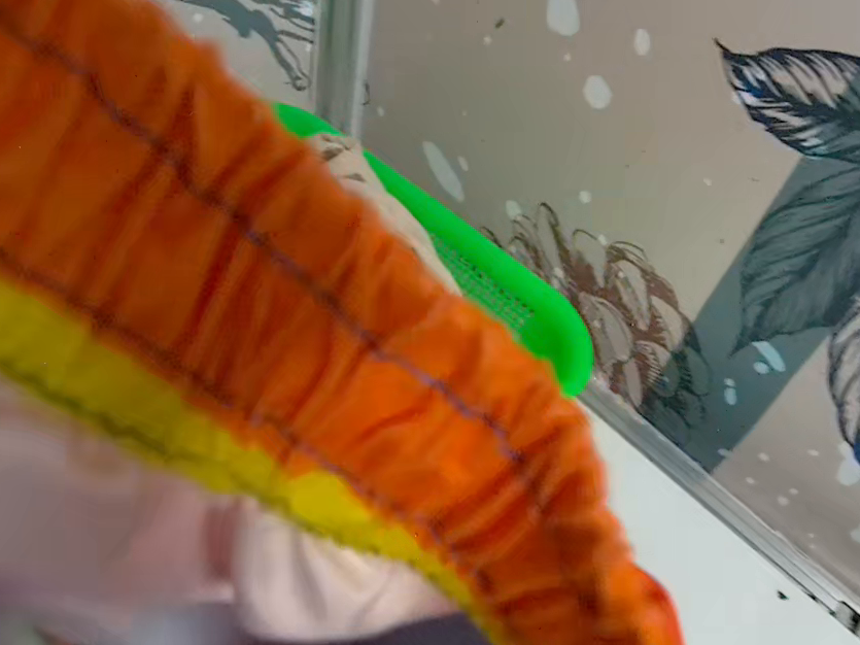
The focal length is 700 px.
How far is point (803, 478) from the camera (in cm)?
57.9
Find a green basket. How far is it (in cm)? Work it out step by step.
Pixel: (568, 342)
Edges: (374, 154), (591, 371)
Size in the image = sqrt((591 - 374)^2 + (371 - 154)^2) = 307 px
Real size ≈ 24.5 cm
Distance = focal length * real size / size in the image = 700 * 24.5 / 307 = 55.9 cm
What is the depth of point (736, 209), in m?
0.51
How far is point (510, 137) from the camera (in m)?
0.62
